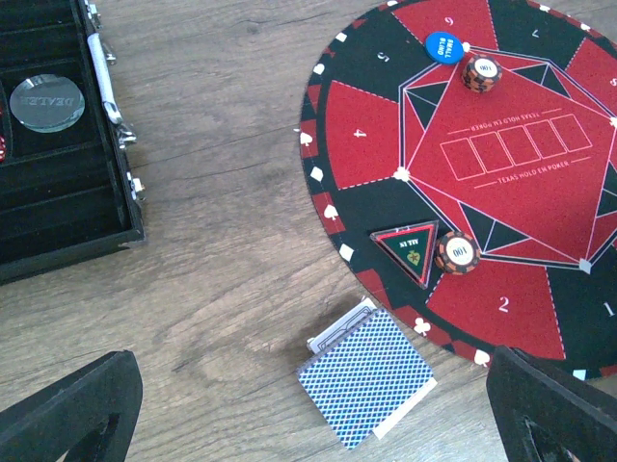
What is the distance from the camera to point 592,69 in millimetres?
477

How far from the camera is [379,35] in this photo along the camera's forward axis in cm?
45.1

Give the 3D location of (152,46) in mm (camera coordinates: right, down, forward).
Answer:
(-175, -205, 409)

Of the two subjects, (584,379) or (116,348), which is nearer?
(116,348)

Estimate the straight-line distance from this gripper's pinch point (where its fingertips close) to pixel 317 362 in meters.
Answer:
0.20

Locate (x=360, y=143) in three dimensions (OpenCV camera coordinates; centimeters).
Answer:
(5.0, -9.4, 39.4)

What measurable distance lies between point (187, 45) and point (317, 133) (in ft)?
0.59

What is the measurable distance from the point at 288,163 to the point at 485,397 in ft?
0.92

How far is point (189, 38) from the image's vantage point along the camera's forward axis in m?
0.42

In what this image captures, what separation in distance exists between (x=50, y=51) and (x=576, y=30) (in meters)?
0.63

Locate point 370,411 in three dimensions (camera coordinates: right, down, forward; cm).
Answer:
(4.3, 13.0, 27.6)

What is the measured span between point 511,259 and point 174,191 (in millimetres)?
332

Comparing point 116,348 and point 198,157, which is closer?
point 116,348

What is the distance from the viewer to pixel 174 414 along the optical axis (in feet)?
0.95

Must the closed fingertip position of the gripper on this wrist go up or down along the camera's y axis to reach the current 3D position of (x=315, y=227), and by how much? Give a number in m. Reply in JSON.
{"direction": "up", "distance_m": 0.041}

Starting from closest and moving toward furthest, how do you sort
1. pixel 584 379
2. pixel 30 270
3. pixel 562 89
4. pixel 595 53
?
1. pixel 30 270
2. pixel 584 379
3. pixel 562 89
4. pixel 595 53

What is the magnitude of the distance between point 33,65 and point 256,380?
1.213ft

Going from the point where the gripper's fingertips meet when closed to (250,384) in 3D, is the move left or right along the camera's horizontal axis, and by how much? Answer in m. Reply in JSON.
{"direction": "left", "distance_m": 0.051}

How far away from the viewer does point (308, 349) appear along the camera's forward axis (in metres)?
0.32

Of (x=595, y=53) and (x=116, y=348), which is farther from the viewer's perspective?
(x=595, y=53)

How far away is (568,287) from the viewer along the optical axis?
0.37m

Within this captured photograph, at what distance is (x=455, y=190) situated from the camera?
389mm

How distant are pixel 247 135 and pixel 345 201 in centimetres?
12.1

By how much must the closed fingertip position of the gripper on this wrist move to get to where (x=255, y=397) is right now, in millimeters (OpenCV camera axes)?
(-46, 97, 207)

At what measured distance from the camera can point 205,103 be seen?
39.1 cm

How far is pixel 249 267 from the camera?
337 millimetres

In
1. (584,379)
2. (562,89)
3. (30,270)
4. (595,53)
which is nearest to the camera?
(30,270)
